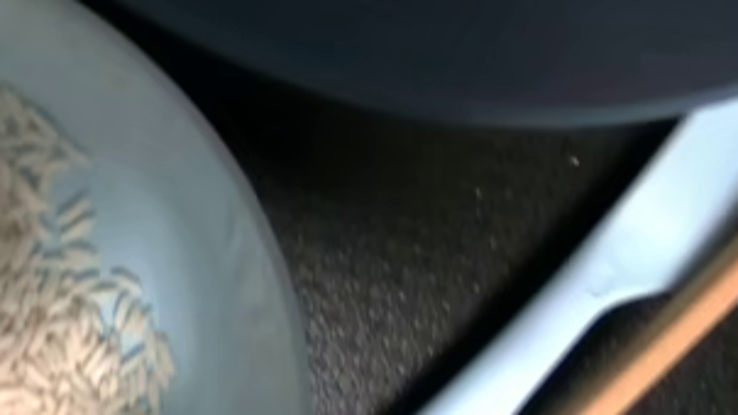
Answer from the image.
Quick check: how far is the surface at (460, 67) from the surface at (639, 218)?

6.6 centimetres.

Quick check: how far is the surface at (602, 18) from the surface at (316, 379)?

7.9 centimetres.

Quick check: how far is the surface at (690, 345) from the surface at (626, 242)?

2.3 centimetres.

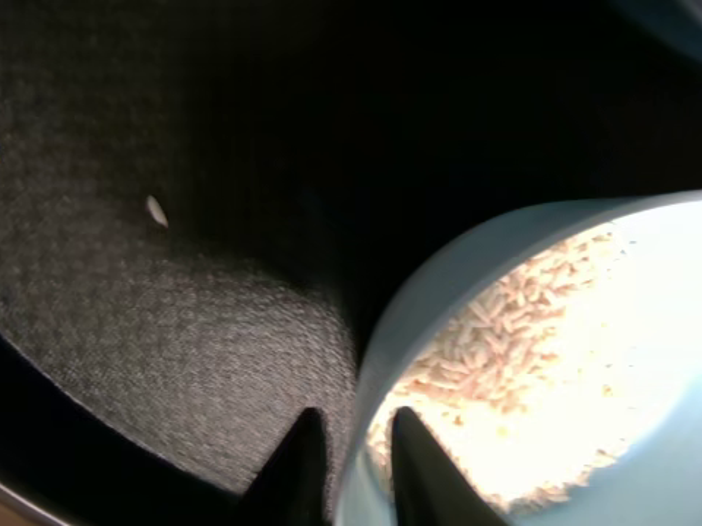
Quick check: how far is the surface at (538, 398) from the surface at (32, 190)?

13.5 centimetres.

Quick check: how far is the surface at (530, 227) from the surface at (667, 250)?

3.8 centimetres.

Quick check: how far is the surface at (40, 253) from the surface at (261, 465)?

7.8 centimetres.

